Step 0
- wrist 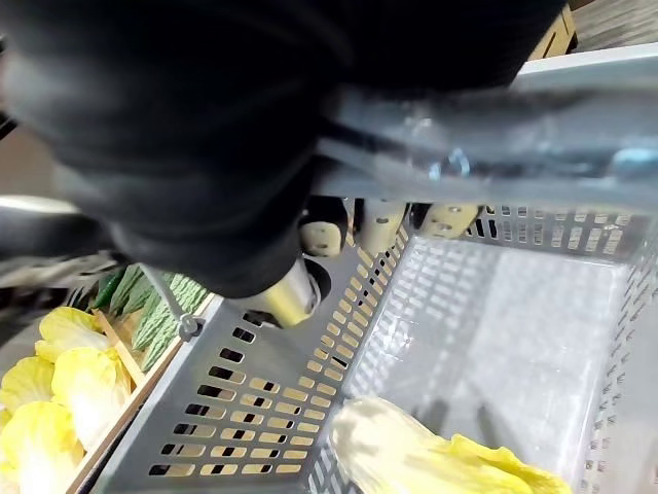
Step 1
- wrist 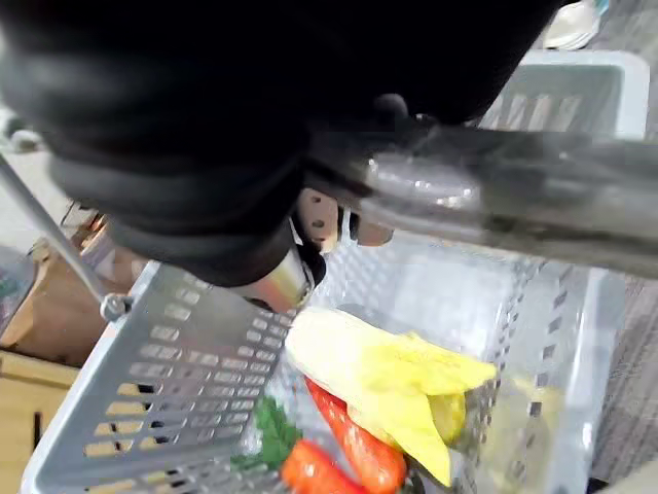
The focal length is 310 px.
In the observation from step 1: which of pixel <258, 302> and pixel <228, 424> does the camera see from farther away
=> pixel <228, 424>
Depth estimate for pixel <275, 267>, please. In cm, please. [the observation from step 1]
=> 8.3 centimetres
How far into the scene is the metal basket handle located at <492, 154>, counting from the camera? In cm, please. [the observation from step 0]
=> 5.4 centimetres
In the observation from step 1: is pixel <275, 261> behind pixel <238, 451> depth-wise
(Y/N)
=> N
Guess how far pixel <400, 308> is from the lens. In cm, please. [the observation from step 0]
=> 34.8 centimetres
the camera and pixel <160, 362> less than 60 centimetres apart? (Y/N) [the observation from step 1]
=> Y
